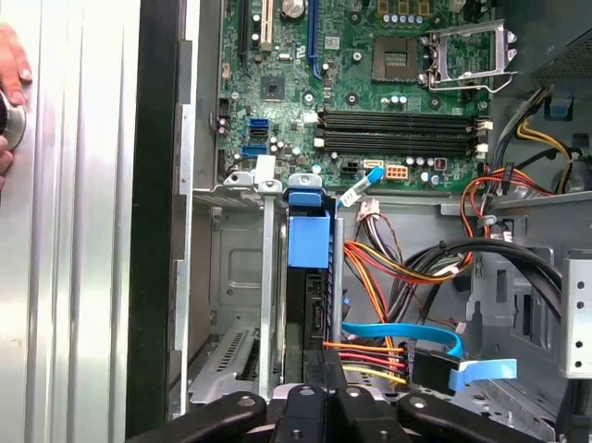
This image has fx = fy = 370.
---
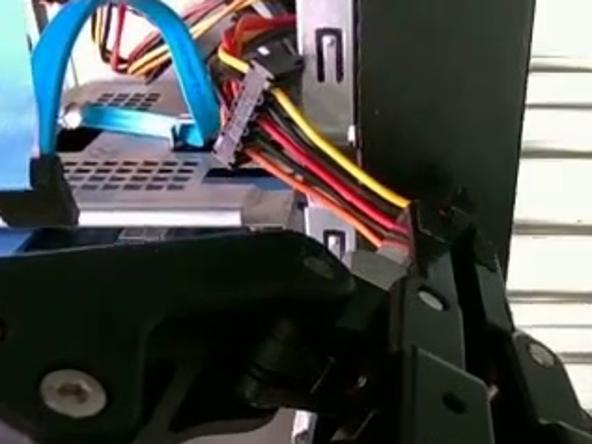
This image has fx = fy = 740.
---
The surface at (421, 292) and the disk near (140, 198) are 4.7 in apart.
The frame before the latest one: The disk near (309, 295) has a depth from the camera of 7.6 in.
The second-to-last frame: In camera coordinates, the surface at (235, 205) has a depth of 12.4 in.
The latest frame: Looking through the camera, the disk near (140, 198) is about 8.7 in away.
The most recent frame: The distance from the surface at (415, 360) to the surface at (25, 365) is 1.9 in.
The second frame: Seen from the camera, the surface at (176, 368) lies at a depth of 3.9 in.
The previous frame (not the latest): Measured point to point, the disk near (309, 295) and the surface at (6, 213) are 12.8 in apart.
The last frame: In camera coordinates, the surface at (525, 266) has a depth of 14.6 in.
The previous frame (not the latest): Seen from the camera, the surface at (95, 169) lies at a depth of 13.7 in.
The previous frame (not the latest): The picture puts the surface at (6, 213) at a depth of 13.6 in.
